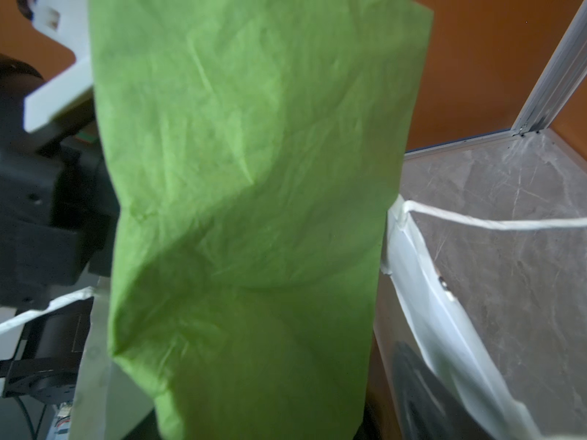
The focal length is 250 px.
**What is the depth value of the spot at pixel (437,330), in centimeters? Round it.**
9 cm

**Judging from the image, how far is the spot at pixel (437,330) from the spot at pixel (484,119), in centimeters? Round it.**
57 cm

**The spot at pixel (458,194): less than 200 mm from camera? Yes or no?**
No

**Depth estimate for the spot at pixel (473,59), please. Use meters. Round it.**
0.39 m

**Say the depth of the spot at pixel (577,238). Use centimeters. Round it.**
33 cm

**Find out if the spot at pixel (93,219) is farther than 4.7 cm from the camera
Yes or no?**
Yes

